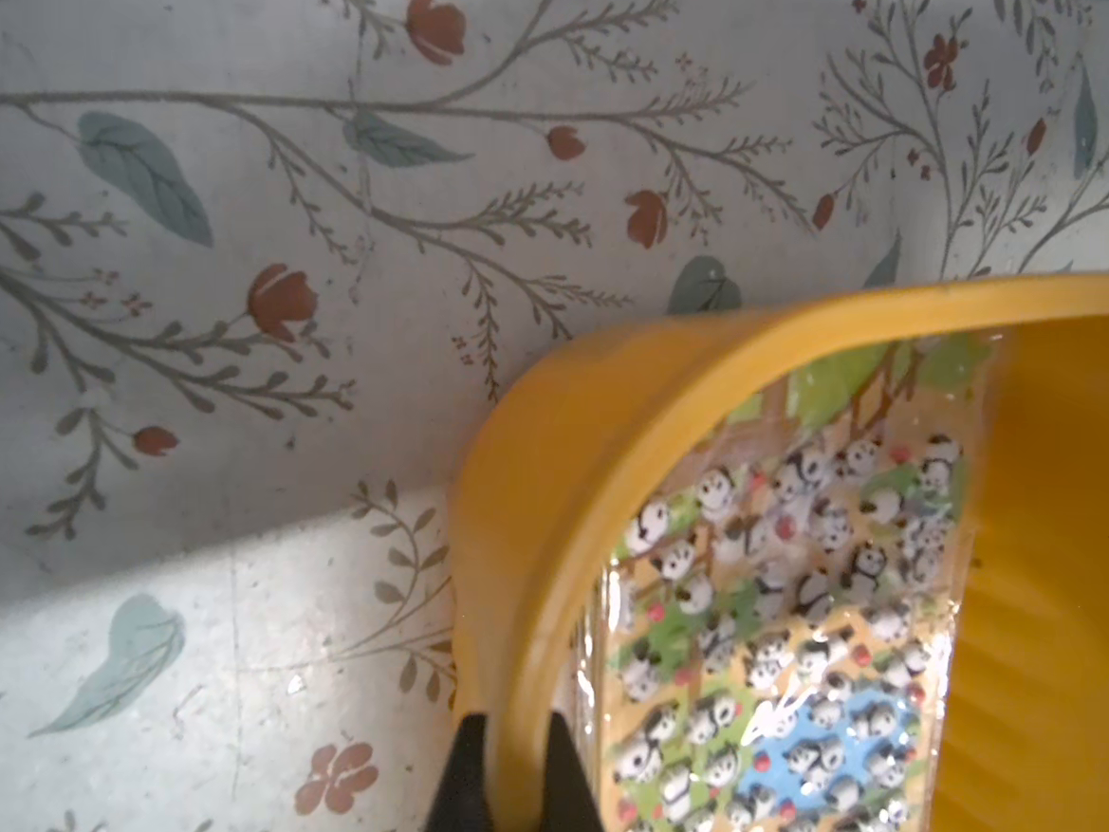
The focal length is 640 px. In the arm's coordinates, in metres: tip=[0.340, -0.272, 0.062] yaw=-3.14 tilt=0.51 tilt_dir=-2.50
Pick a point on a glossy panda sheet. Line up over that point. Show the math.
Glossy panda sheet: at (765, 640)
Where the gripper would land: (424, 609)
Offset right in the image ≈ 0.063 m
Offset up in the image ≈ -0.006 m
Image right, in the arm's axes = (cos(yaw), sin(yaw)) = (cos(-3.14), sin(-3.14)) = (-1.000, -0.002)
Image up, in the arm's axes = (-sin(yaw), cos(yaw)) = (0.002, -1.000)
Move = offset right × image right + offset up × image up = 0.063 × (-1.000, -0.002) + (-0.006) × (0.002, -1.000) = (-0.063, 0.006) m
Goal = tip + move = (0.340, -0.272) + (-0.063, 0.006) = (0.277, -0.266) m
Length of the move = √((-0.063)² + 0.006²) = 0.063 m
Lined up to begin with (within 0.02 m)? 0.063 ≥ 0.02, so no
